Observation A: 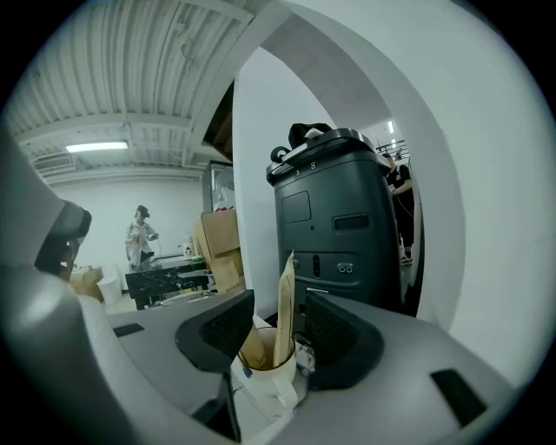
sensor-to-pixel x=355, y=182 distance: 40 centimeters.
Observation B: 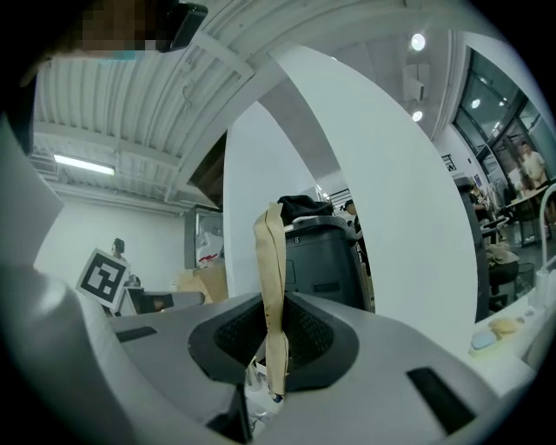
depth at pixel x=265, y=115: 201 centimeters.
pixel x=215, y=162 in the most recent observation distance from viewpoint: 175 centimeters.
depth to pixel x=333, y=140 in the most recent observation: 26 centimeters.
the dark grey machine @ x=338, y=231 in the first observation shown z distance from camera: 43 centimeters.
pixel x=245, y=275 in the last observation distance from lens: 86 centimeters.
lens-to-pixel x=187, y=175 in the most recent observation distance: 177 centimeters.
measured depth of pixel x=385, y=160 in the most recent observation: 19 centimeters.
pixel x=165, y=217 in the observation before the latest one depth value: 241 centimeters.
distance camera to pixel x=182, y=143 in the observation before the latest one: 189 centimeters.
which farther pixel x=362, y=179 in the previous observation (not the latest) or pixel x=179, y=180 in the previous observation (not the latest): Pixel x=179, y=180 in the previous observation (not the latest).
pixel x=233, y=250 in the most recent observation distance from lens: 85 centimeters.
